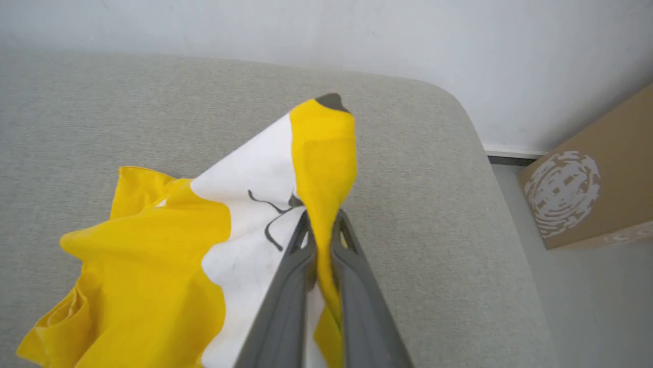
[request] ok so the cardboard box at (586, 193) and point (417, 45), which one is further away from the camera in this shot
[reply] The cardboard box at (586, 193).
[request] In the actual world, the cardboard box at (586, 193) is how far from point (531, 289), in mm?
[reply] 509 mm.
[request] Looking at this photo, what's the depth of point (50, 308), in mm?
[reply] 169 mm.
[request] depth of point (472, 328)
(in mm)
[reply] 216 mm.
